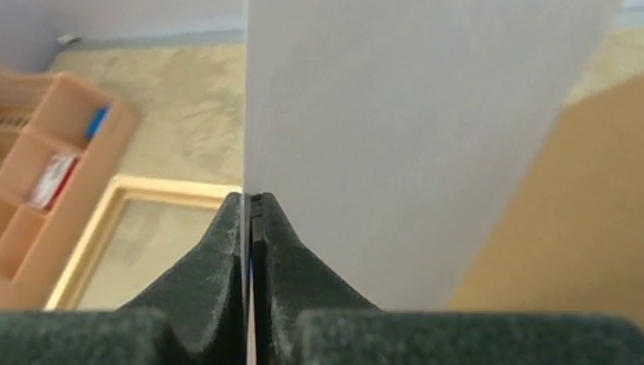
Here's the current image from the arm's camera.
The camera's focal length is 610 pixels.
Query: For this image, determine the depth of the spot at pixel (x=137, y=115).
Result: Approx. 73.9 centimeters
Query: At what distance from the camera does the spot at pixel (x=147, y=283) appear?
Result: Approx. 58.9 centimeters
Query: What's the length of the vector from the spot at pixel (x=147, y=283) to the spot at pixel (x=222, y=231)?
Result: Approx. 50.8 centimeters
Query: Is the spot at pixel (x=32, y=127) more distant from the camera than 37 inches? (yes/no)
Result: No
